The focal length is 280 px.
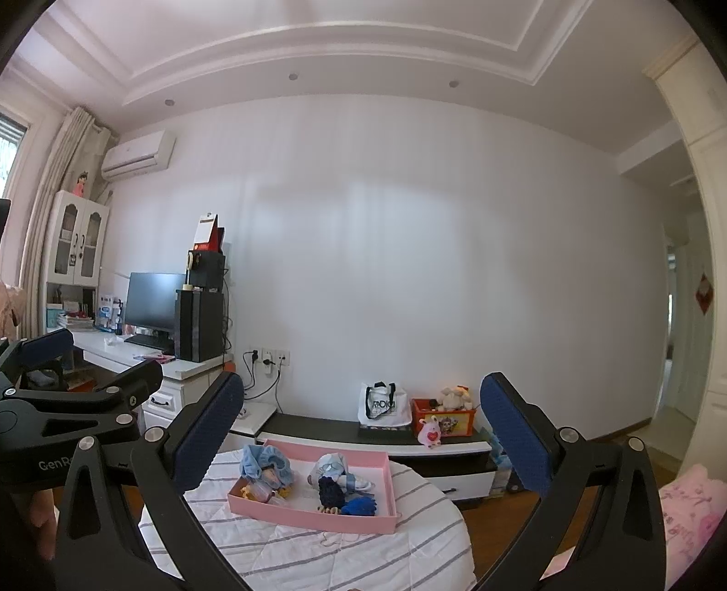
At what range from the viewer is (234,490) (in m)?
0.36

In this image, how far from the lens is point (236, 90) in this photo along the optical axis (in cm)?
164.4

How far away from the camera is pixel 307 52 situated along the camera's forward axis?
1335 mm

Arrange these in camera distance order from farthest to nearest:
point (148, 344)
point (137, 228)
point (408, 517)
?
point (137, 228) > point (148, 344) > point (408, 517)

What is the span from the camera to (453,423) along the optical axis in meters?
1.30

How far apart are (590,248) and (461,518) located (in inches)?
91.09

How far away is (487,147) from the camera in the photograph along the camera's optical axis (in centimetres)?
177.1

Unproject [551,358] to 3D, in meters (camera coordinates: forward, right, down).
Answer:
(1.717, 1.395, 0.467)

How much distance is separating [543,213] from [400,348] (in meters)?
1.48

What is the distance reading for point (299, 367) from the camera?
5.665 ft

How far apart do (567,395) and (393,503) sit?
209.0 centimetres

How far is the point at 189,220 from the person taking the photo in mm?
1776

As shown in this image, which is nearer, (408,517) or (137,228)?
(408,517)

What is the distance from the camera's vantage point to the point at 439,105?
178.1 centimetres

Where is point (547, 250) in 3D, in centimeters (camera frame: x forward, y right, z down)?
(174.7, 136.2, -33.1)

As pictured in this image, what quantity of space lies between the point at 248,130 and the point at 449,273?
184.3 cm

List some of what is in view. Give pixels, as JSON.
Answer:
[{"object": "doorway", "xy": [684, 338]}]

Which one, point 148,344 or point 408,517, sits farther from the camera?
point 148,344
